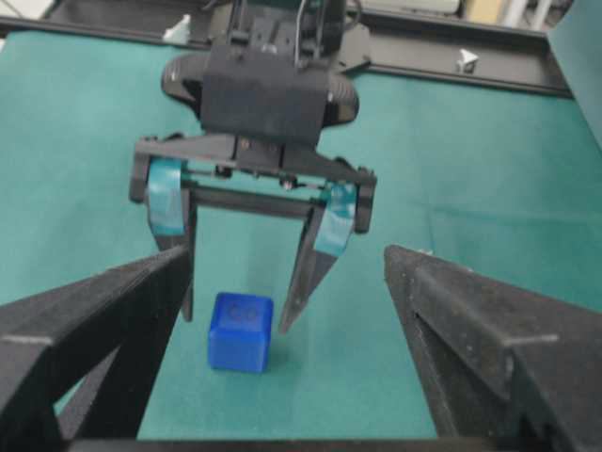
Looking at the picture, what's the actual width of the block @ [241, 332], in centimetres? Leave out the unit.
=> 3.9
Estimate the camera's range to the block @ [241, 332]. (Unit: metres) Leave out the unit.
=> 0.394
